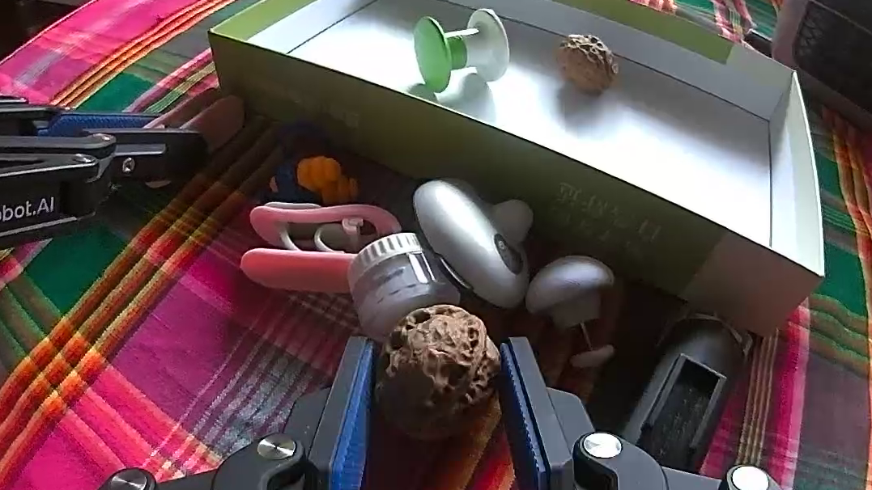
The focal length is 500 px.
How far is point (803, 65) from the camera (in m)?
0.240
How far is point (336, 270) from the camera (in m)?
0.135
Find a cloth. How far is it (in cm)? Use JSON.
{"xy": [118, 343], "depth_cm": 13.1}
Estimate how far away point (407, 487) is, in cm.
11.2
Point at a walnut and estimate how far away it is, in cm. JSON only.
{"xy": [437, 376], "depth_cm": 10.3}
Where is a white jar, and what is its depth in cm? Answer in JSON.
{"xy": [393, 277], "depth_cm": 12.5}
